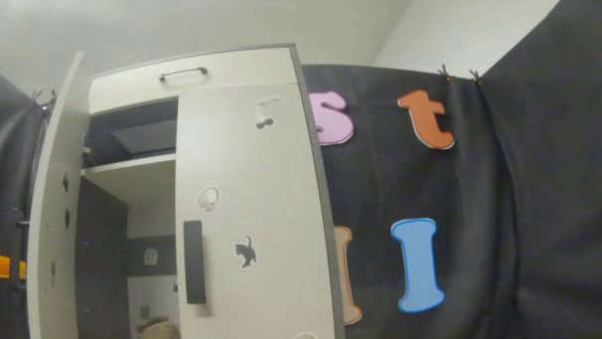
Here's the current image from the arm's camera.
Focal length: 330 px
[request] Judging from the image, how far is the spot at (205, 140) from the spot at (344, 190)?
(A) 9.5 cm (B) 16.6 cm (C) 28.9 cm (D) 50.2 cm
[reply] D
[request] For the log: distance between the spot at (222, 223) and the spot at (274, 0)?
(A) 181.4 cm (B) 85.3 cm
[reply] A
[request] Length of the straight line joining the spot at (222, 243) and the spot at (20, 128)?
(A) 45.5 cm (B) 99.1 cm (C) 20.9 cm
[reply] B
[request] Need depth of the spot at (222, 223) from the camera.
(A) 49.8 cm (B) 90.0 cm
[reply] A
[request] the spot at (222, 243) further from lens than the spot at (337, 149)
(A) No (B) Yes
[reply] A
[request] depth from camera for the spot at (205, 140)
(A) 56.9 cm (B) 90.1 cm
[reply] A
[request] As seen in the photo, which lies farther from the camera: the spot at (274, 0) or the spot at (20, 128)?
(A) the spot at (20, 128) (B) the spot at (274, 0)
[reply] B
[request] Report the depth value at the spot at (344, 190).
(A) 62.4 cm (B) 94.7 cm (C) 41.1 cm
[reply] B
